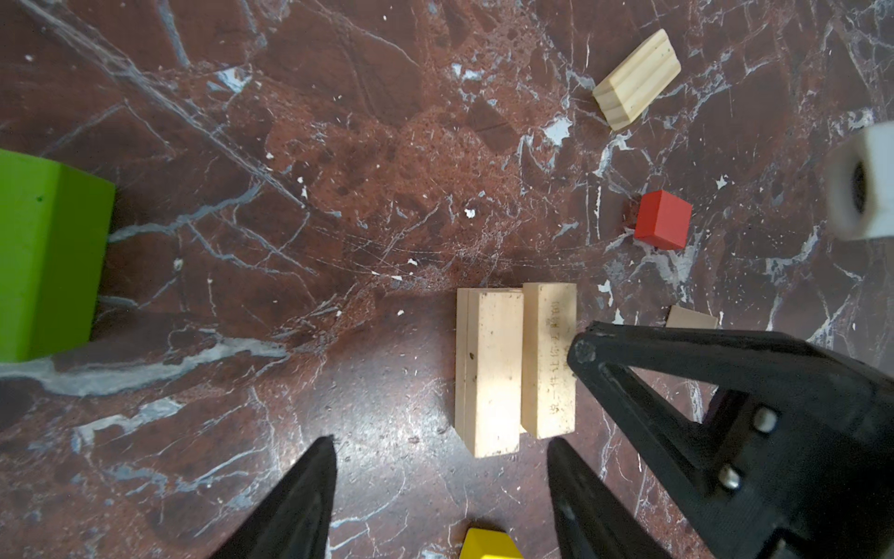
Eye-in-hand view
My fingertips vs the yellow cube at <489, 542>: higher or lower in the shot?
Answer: higher
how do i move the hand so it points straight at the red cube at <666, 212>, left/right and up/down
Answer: right: 14.9 cm and up: 3.1 cm
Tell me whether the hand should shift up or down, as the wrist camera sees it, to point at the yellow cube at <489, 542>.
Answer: down
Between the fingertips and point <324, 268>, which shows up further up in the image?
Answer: point <324, 268>
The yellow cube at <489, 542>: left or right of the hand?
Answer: right
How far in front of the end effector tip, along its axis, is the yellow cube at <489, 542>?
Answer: 3.4 cm
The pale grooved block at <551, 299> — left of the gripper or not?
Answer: no
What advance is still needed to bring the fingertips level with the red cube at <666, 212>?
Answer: 14.1 cm
